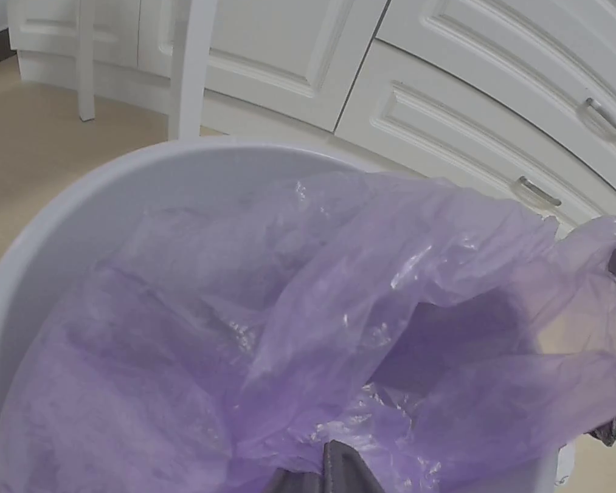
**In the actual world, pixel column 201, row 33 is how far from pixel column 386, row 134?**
approximately 371 mm

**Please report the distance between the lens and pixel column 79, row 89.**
approximately 488 mm

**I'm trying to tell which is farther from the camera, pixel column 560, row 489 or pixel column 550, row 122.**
pixel column 550, row 122

